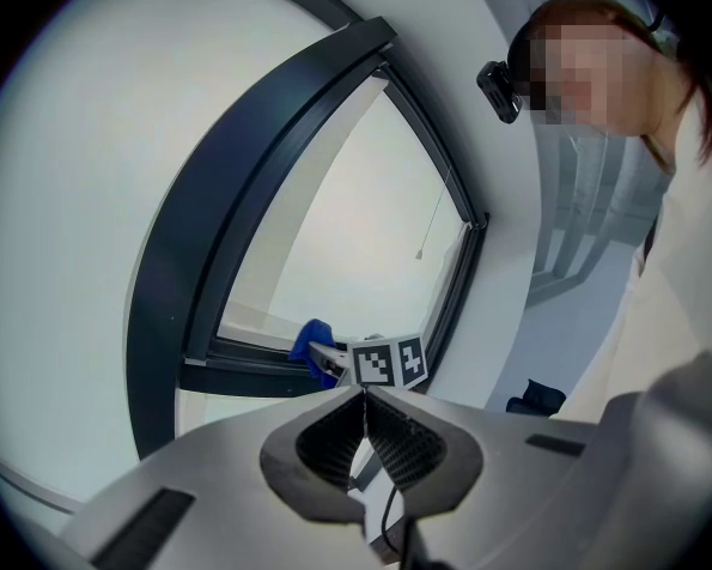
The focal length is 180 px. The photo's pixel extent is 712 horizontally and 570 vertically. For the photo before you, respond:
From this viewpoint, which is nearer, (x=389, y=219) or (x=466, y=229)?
(x=389, y=219)

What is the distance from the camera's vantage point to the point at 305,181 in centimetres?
34.3

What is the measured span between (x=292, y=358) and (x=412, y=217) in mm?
540

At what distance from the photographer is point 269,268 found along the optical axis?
33.9cm

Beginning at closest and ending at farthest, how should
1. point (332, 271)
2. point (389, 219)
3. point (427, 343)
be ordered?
point (332, 271)
point (389, 219)
point (427, 343)

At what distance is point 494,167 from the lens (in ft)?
1.77

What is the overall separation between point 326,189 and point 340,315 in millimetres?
308

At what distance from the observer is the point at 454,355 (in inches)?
27.86

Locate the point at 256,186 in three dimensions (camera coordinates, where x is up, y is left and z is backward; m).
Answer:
(0.141, 0.140, -0.224)

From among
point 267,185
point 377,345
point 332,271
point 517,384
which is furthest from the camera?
point 517,384

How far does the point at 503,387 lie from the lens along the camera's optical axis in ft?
3.69

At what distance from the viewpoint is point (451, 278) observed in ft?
2.58

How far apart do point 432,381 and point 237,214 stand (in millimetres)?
899

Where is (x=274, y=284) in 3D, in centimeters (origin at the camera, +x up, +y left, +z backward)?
(0.2, 16.5, -35.1)

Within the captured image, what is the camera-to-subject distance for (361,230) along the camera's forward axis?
46.0 cm

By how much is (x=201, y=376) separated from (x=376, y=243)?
489 mm

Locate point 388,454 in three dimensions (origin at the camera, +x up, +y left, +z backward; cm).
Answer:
(-9.3, -1.7, -7.5)

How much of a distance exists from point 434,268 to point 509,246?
402mm

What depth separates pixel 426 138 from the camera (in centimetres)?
48.0

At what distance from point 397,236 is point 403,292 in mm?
200

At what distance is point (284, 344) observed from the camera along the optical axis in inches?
14.23

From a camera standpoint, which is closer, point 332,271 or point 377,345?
point 377,345

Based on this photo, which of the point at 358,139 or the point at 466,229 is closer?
the point at 358,139
